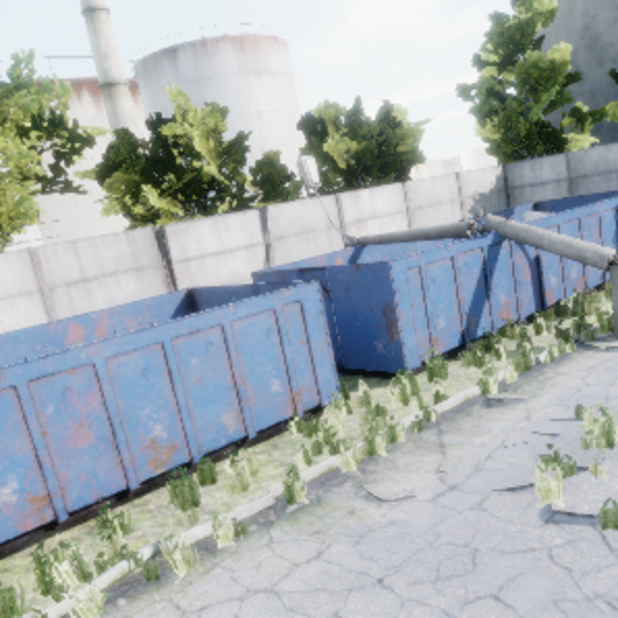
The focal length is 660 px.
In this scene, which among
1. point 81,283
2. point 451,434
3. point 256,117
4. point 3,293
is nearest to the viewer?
point 451,434

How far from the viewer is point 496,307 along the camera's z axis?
14.1 meters

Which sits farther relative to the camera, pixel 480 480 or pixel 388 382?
pixel 388 382

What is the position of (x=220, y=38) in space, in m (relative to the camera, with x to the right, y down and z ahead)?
(-6.50, -20.48, 53.58)

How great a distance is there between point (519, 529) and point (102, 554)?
444cm

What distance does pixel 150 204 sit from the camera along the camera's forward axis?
63.5 ft

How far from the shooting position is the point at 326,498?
26.4ft

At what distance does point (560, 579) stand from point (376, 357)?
7.55 meters

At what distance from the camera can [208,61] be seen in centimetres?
5363

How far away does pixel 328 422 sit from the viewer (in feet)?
33.5

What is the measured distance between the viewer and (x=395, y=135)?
85.8 feet

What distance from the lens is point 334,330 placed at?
1371 cm

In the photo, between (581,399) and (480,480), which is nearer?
(480,480)

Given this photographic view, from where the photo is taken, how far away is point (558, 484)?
21.7 feet

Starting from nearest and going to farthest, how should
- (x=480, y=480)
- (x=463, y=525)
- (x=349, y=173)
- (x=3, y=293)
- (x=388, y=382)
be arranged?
(x=463, y=525)
(x=480, y=480)
(x=388, y=382)
(x=3, y=293)
(x=349, y=173)

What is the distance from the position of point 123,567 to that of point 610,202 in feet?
49.4

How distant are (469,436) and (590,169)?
17.5m

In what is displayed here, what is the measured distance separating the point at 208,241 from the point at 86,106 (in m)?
73.7

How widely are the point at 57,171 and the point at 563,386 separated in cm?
1482

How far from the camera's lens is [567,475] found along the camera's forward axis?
23.7ft

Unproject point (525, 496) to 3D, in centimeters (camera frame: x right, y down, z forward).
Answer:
(242, 209, 706)

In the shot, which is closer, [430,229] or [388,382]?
[388,382]

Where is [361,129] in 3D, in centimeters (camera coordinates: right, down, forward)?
(217, -686, 2650)
